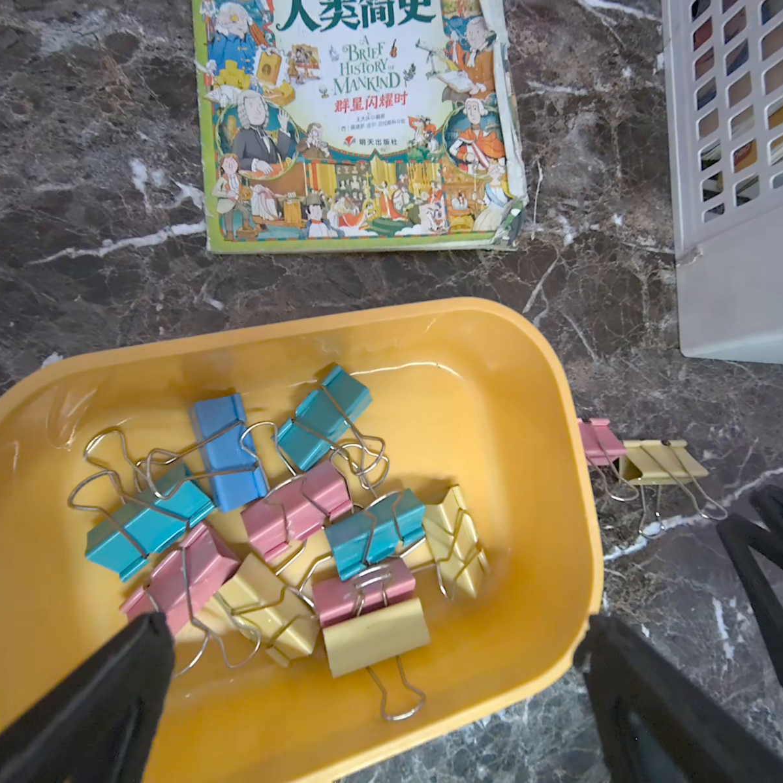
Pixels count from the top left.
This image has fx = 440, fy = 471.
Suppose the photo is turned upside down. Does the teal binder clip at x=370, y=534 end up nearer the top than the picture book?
yes
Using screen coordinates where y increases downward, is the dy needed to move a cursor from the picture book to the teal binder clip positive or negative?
positive
